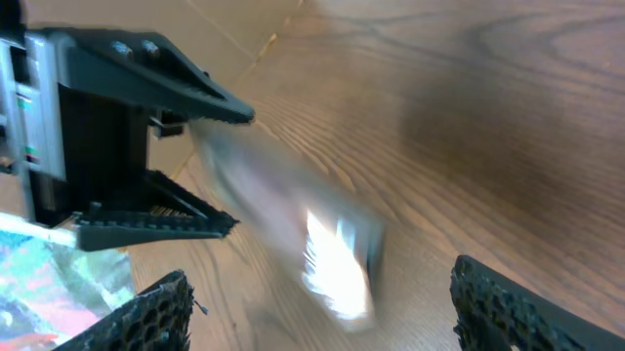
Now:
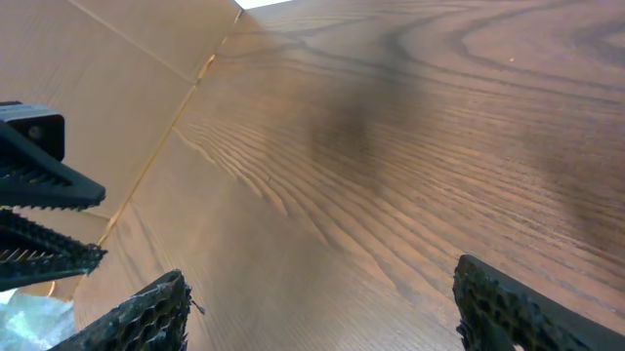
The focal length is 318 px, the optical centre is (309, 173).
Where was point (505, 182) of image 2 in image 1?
[589, 180]
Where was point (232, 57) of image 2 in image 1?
[296, 38]
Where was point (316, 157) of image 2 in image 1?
[388, 141]
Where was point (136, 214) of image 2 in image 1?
[192, 179]
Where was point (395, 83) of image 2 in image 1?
[476, 78]
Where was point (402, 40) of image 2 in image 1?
[486, 37]
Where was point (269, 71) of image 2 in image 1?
[337, 55]
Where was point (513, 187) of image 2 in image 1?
[597, 185]
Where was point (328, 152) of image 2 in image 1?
[401, 138]
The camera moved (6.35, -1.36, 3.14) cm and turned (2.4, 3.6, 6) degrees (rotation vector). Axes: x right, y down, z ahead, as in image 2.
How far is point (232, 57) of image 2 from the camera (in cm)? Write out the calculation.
In image 1: (296, 38)
Lens distortion: small
Without the rotation = (296, 38) rotated by (-2.4, -3.6, -6) degrees = (263, 56)
Parallax in x = 263 - 232 = 31 px
Pixels from centre = 263 - 309 = -46 px
Depth = (focal length × move right - pixels from centre × move ahead) / parallax = (318 × 6.35 - (-46) × 3.14) / 31 = (2019.3 - (-144.44)) / 31 = 2163.74 / 31 = 69.8 cm
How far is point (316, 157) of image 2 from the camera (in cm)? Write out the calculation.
In image 1: (388, 141)
Lens distortion: small
Without the rotation = (388, 141) rotated by (-2.4, -3.6, -6) degrees = (364, 148)
Parallax in x = 364 - 316 = 48 px
Pixels from centre = 364 - 309 = 55 px
Depth = (focal length × move right - pixels from centre × move ahead) / parallax = (318 × 6.35 - 55 × 3.14) / 48 = (2019.3 - 172.7) / 48 = 1846.6 / 48 = 38.5 cm
